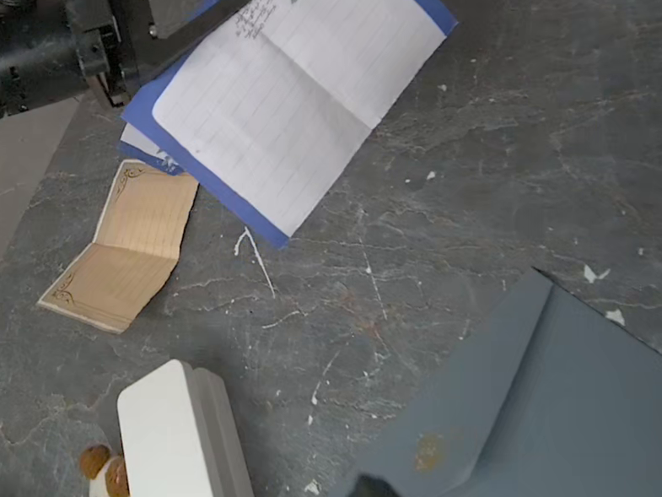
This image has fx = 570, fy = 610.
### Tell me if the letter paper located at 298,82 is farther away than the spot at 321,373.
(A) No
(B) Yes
A

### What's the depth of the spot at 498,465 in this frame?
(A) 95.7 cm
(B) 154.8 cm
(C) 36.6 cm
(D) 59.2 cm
C

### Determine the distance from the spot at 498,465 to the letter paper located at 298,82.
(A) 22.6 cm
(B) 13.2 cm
A

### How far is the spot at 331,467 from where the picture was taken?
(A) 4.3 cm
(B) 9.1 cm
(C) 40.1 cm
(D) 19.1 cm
C

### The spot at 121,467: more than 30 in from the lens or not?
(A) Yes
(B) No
B

